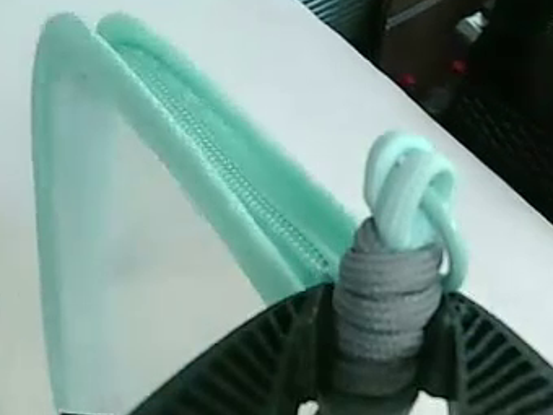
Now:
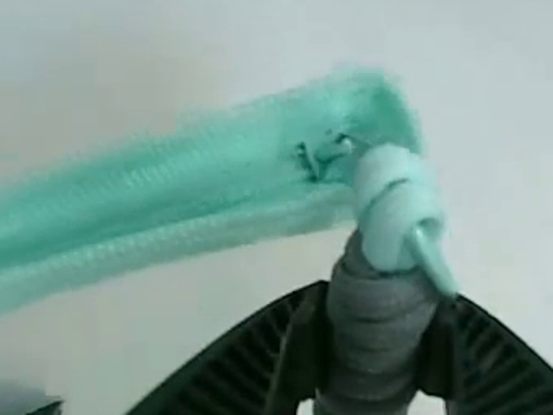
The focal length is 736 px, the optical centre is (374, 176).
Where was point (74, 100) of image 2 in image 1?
[113, 286]
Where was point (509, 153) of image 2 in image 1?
hidden
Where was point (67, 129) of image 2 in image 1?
[102, 311]
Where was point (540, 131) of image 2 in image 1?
hidden
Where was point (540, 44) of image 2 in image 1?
[510, 300]
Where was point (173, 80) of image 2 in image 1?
[200, 282]
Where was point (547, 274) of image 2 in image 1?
out of view
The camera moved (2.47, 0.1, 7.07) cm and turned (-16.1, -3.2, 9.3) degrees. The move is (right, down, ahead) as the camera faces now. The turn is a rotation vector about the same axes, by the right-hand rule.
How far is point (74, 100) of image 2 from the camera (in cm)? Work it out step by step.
In image 1: (113, 286)
Lens distortion: small
With the camera's turn undone = (113, 286) rotated by (16.1, 3.2, -9.3) degrees = (165, 115)
Disparity in x = 165 - 74 = 91 px
Pixels from centre = 165 - 374 = -209 px
Depth = (focal length * move right - pixels from centre * move ahead) / disparity = (736 * 2.47 - (-209) * 7.07) / 91 = (1817.92 - (-1477.63)) / 91 = 3295.55 / 91 = 36.2 cm
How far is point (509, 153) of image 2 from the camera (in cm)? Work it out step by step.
In image 1: hidden, so can't triangulate
Estimated depth ≈ 39.1 cm
